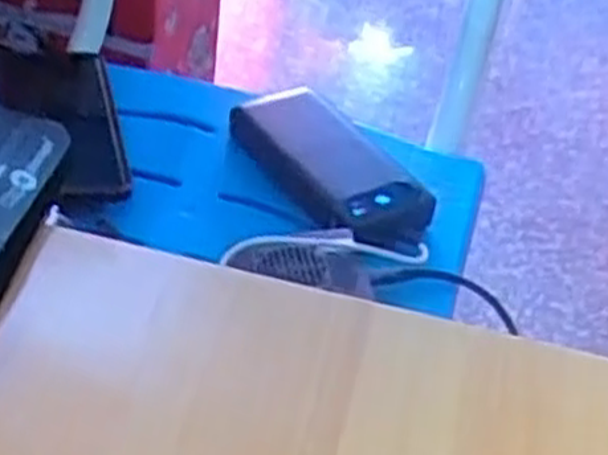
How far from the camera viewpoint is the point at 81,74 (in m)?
1.121

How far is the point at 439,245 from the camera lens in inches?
28.80

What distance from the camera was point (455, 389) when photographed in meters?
0.425

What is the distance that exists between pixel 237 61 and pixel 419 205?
215.0 centimetres

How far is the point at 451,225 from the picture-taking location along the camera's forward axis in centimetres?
73.0

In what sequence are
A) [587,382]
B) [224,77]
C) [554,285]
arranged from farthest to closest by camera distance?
[224,77] > [554,285] > [587,382]

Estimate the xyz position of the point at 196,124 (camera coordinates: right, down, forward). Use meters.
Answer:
(-0.092, -0.088, 0.842)

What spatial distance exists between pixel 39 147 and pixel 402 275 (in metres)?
0.234

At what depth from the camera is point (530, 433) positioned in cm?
41.4

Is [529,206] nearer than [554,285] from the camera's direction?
No

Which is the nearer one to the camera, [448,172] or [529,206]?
[448,172]

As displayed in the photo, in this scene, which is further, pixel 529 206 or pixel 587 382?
pixel 529 206

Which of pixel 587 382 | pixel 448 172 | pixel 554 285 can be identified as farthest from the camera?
pixel 554 285

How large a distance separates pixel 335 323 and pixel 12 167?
19.5 centimetres

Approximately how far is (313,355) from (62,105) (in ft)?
2.625

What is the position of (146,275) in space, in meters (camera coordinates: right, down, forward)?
(-0.078, 0.024, 0.480)

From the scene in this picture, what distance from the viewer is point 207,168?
752 millimetres

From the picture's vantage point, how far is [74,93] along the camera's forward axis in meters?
1.151

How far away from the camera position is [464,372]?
0.434m

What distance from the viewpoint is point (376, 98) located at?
7.463ft

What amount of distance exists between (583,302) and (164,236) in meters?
0.860

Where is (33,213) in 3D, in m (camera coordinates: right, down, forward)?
(-0.138, -0.007, 0.500)

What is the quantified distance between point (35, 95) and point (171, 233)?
1.787ft
